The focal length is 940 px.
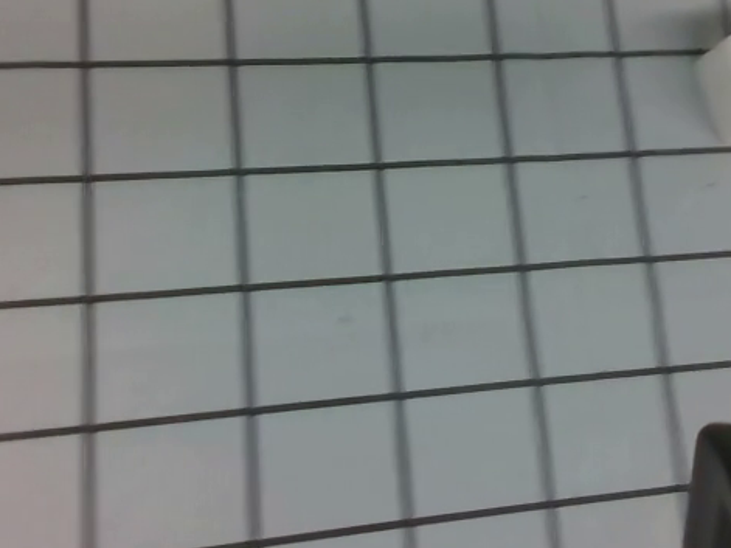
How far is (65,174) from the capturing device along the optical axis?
0.349 m

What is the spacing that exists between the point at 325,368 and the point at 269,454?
0.036 metres

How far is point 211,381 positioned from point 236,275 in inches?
1.56

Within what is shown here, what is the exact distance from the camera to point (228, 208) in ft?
1.170

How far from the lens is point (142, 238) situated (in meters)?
0.348

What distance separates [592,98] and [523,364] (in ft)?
0.395

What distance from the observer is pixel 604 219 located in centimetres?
38.6

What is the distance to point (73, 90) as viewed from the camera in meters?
0.358

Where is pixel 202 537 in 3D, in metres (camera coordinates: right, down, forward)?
(-0.055, 0.089, 0.326)

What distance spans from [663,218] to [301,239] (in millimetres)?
153

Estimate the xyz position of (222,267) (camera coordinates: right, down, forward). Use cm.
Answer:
(-5.2, -0.2, 35.0)

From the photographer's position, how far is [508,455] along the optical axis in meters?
0.352

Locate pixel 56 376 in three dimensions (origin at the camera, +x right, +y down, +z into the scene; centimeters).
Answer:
(-10.5, 3.5, 33.0)

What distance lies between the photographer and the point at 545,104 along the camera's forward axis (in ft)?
1.288

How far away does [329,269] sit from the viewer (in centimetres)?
35.7

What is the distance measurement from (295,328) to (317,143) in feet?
0.244

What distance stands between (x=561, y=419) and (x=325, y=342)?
0.312 ft

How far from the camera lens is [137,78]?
364 mm
